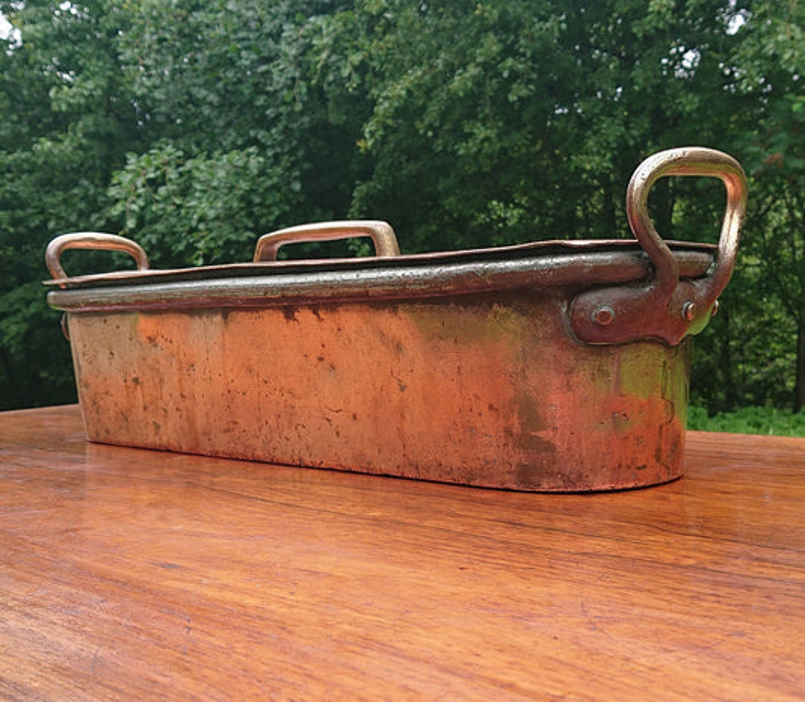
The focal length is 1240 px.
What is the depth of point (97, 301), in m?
0.914
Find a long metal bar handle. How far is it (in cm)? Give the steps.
Pixel: (666, 287)
Edges: (618, 343), (722, 153)
Size in pixels = √((722 − 618)² + (343 − 153)²) = 217 px
True size ≈ 12.1 cm
Depth = focal length × true size ÷ size in pixels = 1240 × 12.1 ÷ 217 = 69.1 cm
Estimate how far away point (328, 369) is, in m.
0.793
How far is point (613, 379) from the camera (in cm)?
70.3
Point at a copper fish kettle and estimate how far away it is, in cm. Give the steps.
Pixel: (410, 354)
Edges: (77, 366), (706, 323)
Size in pixels = √((706 − 77)² + (366 − 323)²) = 630 px
True size ≈ 38.1 cm
Depth = focal length × true size ÷ size in pixels = 1240 × 38.1 ÷ 630 = 75.0 cm
